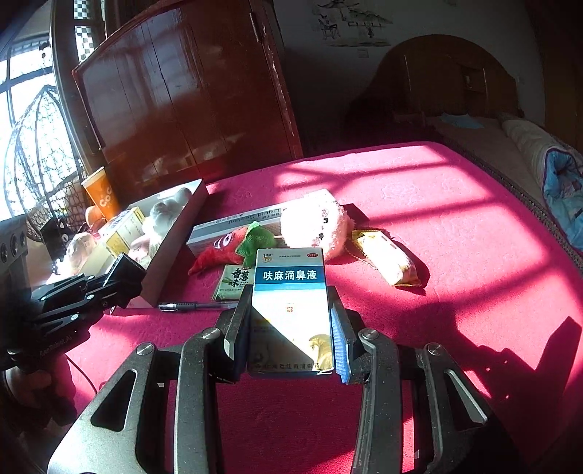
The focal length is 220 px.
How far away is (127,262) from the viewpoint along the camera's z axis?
0.157m

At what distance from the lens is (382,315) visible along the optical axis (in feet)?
0.583

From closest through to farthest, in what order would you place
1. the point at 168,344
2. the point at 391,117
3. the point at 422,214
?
the point at 168,344
the point at 422,214
the point at 391,117

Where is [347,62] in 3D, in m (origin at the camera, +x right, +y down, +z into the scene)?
(0.449, -1.333, 1.282)

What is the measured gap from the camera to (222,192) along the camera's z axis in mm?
472

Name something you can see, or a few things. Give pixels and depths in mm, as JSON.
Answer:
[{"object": "red plush", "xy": [222, 252], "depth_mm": 260}, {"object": "blue-and-white medicine box", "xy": [290, 310], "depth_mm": 99}]

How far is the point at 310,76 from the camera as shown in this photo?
1368mm

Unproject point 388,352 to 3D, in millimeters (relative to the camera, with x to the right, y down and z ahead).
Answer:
(36, 41, 67)

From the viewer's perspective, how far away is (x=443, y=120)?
4.012ft

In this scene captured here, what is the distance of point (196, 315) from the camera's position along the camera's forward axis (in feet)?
0.756

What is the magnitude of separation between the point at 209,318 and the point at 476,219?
0.354m

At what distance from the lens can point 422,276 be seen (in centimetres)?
19.3

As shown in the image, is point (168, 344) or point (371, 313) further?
point (168, 344)

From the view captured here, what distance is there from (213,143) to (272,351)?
50.8 cm

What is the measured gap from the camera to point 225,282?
245 millimetres

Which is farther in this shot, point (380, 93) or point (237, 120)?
point (380, 93)

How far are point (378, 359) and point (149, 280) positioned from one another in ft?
0.945

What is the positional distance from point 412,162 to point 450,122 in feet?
4.764
